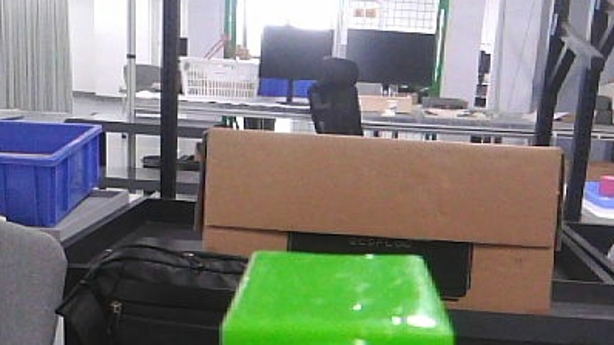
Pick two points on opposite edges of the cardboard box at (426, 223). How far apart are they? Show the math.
Physical size ≈ 45.1 cm
Edge pixels: (204, 211), (556, 231)
Size in pixels = √((556 - 204)² + (231 - 211)²) = 353 px
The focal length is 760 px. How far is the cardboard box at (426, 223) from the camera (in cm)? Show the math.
Distance from the camera = focal length · physical size / size in pixels = 760 · 45.1 / 353 = 97.1 cm
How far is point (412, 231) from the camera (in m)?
0.974
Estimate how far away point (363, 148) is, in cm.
96.1
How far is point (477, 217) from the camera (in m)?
0.971
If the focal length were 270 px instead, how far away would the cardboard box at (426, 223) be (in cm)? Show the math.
Distance from the camera = focal length · physical size / size in pixels = 270 · 45.1 / 353 = 34.5 cm
